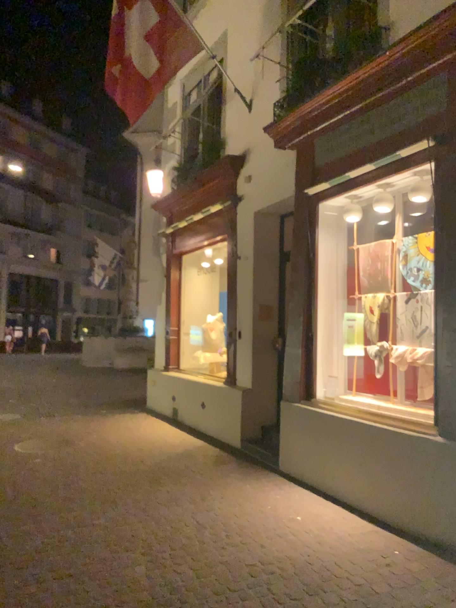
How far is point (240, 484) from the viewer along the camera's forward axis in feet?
15.1

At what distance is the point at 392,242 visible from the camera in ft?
14.6

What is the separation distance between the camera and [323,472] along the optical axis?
14.8 feet

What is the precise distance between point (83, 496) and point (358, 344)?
2.82 m

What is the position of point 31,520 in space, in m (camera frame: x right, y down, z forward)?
(-1.50, 1.71, 3.91)

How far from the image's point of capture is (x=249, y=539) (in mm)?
3520

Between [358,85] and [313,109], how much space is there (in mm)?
679

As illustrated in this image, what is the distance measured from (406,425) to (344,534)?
91cm

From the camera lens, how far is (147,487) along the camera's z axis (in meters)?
4.57

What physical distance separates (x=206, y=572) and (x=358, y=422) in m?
1.71

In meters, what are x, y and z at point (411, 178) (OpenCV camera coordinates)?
(1.50, -0.97, 4.15)

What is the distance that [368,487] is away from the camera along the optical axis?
157 inches

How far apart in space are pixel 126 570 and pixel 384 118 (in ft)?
12.7

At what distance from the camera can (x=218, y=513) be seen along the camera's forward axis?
3.97 m

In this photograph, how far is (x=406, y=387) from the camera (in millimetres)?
4266

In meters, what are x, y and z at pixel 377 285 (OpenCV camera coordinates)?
(1.36, -0.11, 4.62)

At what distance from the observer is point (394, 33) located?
14.2 ft

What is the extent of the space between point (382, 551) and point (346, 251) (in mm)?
2666
